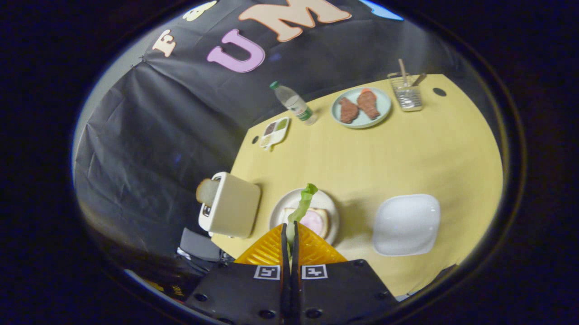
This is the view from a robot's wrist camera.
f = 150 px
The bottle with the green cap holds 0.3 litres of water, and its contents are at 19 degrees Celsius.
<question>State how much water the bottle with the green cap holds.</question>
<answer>0.3 litres</answer>
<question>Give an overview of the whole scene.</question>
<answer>A gripper with orange and black parts reaches over a pale yellow table set with food and dishes, holding a piece of green leaf above a plate. A bottle, a toaster and several dishes are spread around the table. Behind it hangs a dark cloth with large colourful letters.</answer>
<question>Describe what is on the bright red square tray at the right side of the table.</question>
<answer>The squarish dish on the right is white, not red, and it looks empty.</answer>
<question>Estimate the camera's range to point <414, 132>. Report lengths in m. Digits only.</question>
<answer>0.285</answer>
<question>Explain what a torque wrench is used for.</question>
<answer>A torque wrench is used to tighten a bolt or nut to a specific torque.</answer>
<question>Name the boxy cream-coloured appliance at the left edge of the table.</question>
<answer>A toaster</answer>
